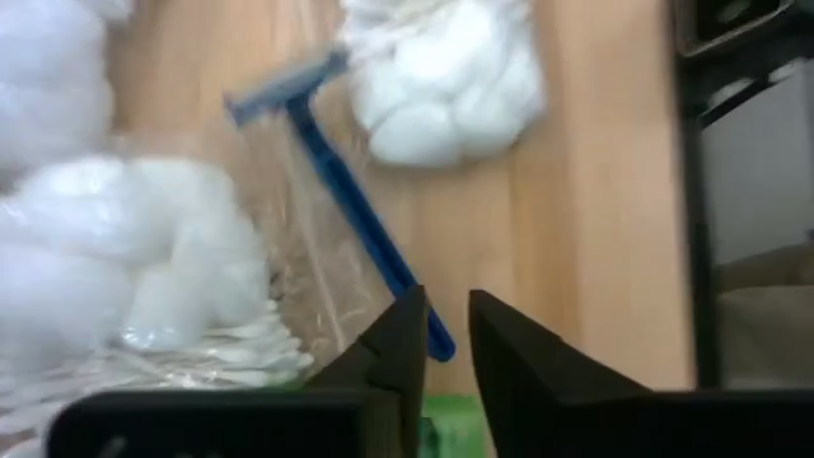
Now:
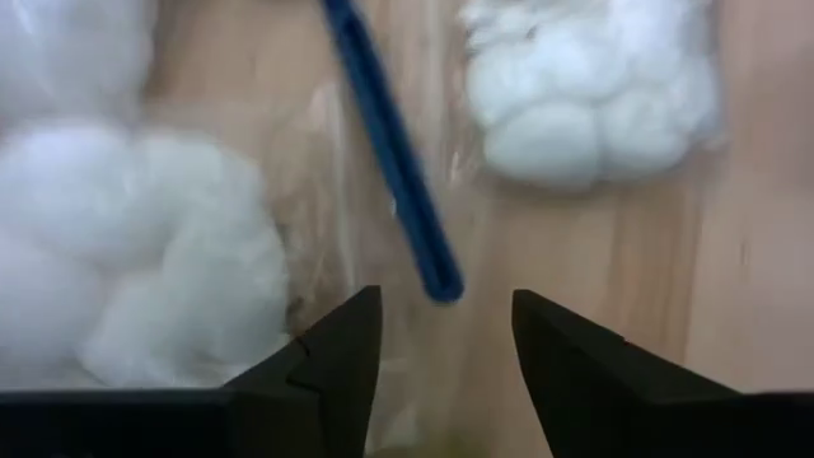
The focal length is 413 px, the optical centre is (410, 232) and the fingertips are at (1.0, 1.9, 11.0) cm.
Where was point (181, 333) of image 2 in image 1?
[196, 309]
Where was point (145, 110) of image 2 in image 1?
[121, 142]
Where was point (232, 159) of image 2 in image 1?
[208, 171]
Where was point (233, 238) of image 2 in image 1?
[221, 231]
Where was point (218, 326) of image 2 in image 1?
[223, 301]
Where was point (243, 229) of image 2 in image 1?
[227, 223]
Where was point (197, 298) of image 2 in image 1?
[204, 280]
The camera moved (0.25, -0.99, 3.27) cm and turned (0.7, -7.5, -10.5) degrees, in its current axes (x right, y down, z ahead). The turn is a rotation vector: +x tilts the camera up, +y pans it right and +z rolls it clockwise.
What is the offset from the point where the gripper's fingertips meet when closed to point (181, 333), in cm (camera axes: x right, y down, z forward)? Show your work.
Match in image 1: (196, 309)
Lens distortion: small
Corrected for the turn = (196, 309) rotated by (-0.7, 7.5, 10.5) degrees = (250, 276)
Disparity in x = 250 - 181 = 69 px
Pixels from centre = 250 - 410 = -160 px
Depth = (focal length · move right - pixels from centre · move ahead) / disparity = (413 · 0.25 - (-160) · 3.27) / 69 = (103.25 - (-523.2)) / 69 = 626.45 / 69 = 9.1 cm
Right of the camera = (x - centre x) · depth / focal length = (181 - 410) · 9.1 / 413 = -5.0 cm
Down from the camera = (y - centre y) · depth / focal length = (333 - 232) · 9.1 / 413 = 2.2 cm
Offset = (right, down, depth) - fingertips = (-5.0, 2.2, 9.1) - (1.0, 1.9, 11.0) = (-6.0, 0.3, -1.9) cm
Between the fingers? no
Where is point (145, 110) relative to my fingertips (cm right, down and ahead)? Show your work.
Match in image 1: (121, 142)
Lens distortion: small
Corrected for the turn = (121, 142) rotated by (-0.7, 7.5, 10.5) degrees = (214, 111)
Disparity in x = 214 - 145 = 69 px
Pixels from centre = 214 - 410 = -196 px
Depth = (focal length · move right - pixels from centre · move ahead) / disparity = (413 · 0.25 - (-196) · 3.27) / 69 = (103.25 - (-640.92)) / 69 = 744.17 / 69 = 10.8 cm
Right of the camera = (x - centre x) · depth / focal length = (145 - 410) · 10.8 / 413 = -6.9 cm
Down from the camera = (y - centre y) · depth / focal length = (110 - 232) · 10.8 / 413 = -3.2 cm
Offset = (right, down, depth) - fingertips = (-6.9, -3.2, 10.8) - (1.0, 1.9, 11.0) = (-7.9, -5.1, -0.2) cm
Between the fingers? no
